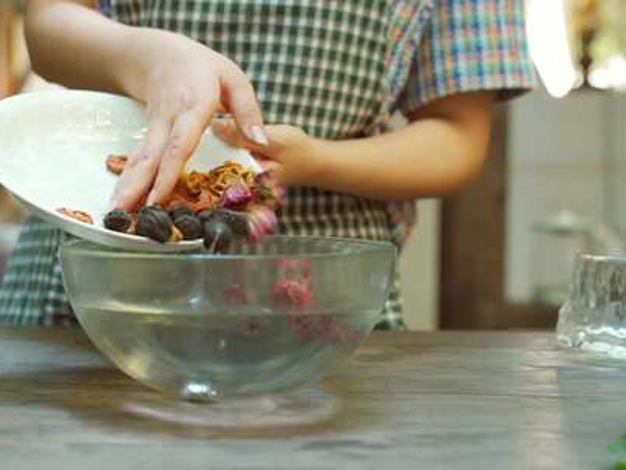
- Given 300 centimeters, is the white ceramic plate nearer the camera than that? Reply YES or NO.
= YES
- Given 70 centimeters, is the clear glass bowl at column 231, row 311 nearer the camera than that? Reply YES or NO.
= NO
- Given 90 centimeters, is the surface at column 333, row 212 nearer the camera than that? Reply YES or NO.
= NO
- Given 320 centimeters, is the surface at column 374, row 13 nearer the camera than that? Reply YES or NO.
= YES
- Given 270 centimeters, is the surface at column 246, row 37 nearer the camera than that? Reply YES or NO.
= YES
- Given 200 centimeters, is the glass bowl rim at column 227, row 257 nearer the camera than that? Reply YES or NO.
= YES
